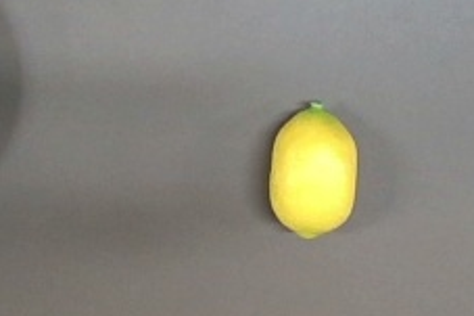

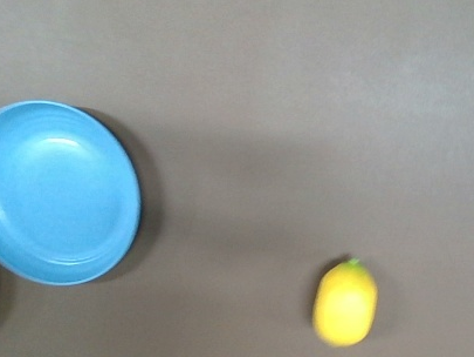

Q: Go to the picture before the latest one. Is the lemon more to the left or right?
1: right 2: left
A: 1
